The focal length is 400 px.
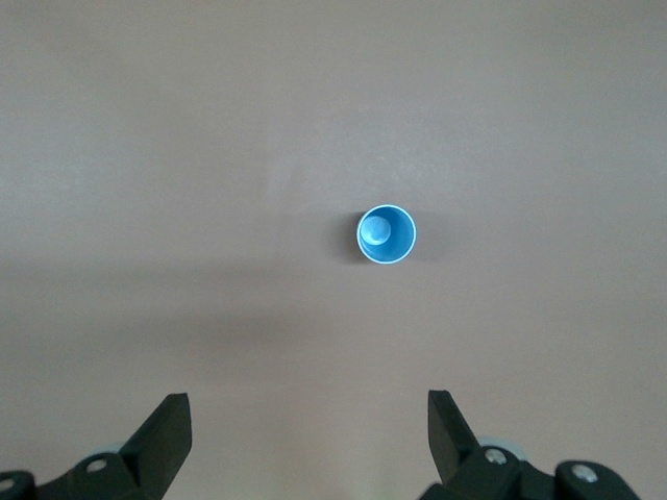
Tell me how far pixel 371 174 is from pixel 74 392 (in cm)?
59.9

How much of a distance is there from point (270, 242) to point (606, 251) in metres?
0.55

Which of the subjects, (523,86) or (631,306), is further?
(631,306)

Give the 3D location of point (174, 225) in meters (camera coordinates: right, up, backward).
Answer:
(-0.253, 0.041, -0.630)

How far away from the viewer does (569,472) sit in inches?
3.78

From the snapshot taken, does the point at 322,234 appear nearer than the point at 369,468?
Yes

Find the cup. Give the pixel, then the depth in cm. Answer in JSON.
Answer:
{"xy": [387, 234], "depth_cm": 63.3}

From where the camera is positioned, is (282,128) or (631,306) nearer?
(282,128)

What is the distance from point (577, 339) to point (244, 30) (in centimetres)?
72.8

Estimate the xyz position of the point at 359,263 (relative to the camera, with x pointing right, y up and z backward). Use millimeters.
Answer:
(37, -18, -646)

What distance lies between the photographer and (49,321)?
25.20 inches

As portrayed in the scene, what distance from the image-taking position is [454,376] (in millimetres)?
673

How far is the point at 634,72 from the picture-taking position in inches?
24.55

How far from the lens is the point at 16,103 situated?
600 mm

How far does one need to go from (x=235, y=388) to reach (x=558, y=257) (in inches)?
22.52

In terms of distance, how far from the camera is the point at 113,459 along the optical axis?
10.7 cm

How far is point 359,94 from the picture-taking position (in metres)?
0.61

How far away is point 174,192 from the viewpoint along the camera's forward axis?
624mm
